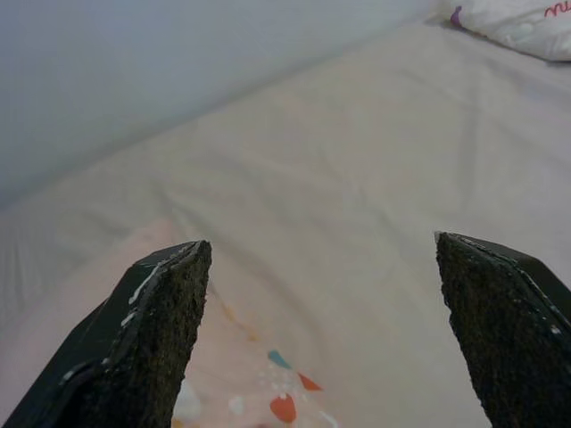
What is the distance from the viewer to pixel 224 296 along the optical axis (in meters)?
0.504

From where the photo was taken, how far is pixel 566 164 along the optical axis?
1.673 ft

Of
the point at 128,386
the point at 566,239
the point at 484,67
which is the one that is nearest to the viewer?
the point at 128,386

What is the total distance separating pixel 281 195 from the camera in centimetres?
60.1

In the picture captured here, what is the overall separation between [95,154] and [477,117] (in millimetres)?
808

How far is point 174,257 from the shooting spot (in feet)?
0.292

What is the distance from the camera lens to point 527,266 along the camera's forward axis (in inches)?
2.88

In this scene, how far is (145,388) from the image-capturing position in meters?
0.066

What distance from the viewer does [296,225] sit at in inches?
21.80

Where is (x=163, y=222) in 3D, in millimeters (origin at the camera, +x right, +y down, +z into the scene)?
(-210, 9, 635)

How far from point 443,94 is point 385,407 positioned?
569 millimetres

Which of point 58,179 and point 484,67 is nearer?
point 484,67

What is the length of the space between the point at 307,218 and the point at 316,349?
0.201 metres

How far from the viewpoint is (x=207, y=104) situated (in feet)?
2.845

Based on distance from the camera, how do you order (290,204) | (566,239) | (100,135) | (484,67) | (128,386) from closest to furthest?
(128,386) → (566,239) → (290,204) → (484,67) → (100,135)

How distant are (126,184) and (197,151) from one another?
0.163 metres

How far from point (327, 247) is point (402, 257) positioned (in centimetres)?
10.3

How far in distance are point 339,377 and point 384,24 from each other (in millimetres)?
844

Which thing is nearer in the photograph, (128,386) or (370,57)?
(128,386)

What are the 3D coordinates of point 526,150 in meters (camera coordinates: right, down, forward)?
(0.370, -0.103, 0.544)

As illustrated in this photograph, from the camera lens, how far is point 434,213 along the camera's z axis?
1.670 ft

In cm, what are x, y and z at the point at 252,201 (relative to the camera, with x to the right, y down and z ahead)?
(-5.4, -2.7, 61.0)

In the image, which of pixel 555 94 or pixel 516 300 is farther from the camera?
pixel 555 94
